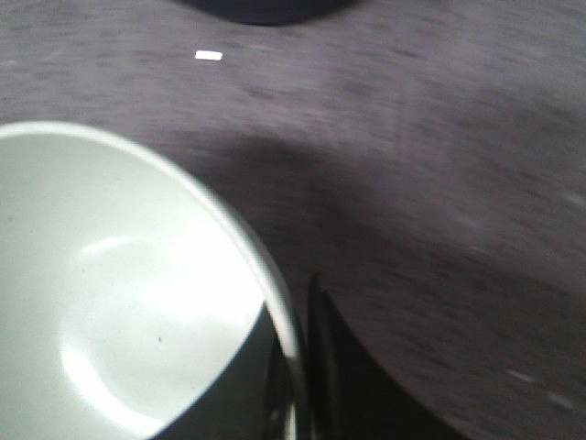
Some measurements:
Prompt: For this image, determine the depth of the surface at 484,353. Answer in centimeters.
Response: Depth: 16.6 centimeters.

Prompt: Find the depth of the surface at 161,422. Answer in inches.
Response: 5.6 inches, roughly.

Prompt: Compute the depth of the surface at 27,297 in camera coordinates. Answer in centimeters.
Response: Looks like 14.4 centimeters.

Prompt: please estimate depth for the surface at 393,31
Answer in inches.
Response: The surface at 393,31 sits about 7.4 inches away.

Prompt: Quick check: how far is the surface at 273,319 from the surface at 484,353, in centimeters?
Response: Close to 10.4 centimeters.

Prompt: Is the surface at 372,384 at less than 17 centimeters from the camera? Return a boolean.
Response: True

